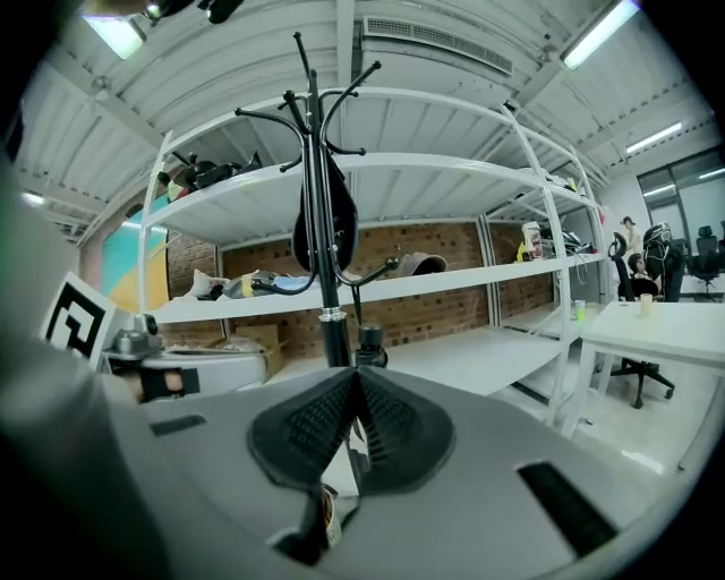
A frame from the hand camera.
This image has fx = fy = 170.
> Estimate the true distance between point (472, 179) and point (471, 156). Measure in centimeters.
Around 68.6 cm, point to point.
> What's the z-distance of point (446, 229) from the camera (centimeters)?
That's 119.5 cm.
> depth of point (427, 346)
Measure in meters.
Around 1.024 m.
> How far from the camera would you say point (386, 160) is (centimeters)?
I'd say 48.4 cm.
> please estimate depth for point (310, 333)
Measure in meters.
1.115 m or so.
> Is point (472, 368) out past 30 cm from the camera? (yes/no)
Yes
